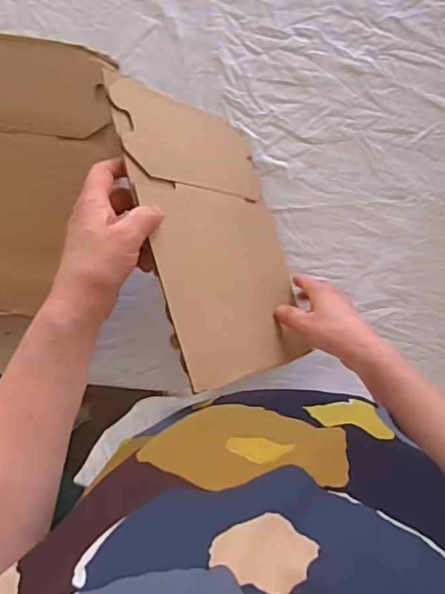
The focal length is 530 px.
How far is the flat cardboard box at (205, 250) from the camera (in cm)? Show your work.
Edges: (131, 78), (221, 388)
Actual size ~ 33.3 cm
Size in pixels = sqrt((221 - 131)**2 + (388 - 78)**2) = 323 px
Distance from the camera = focal length * actual size / size in pixels = 530 * 33.3 / 323 = 54.6 cm
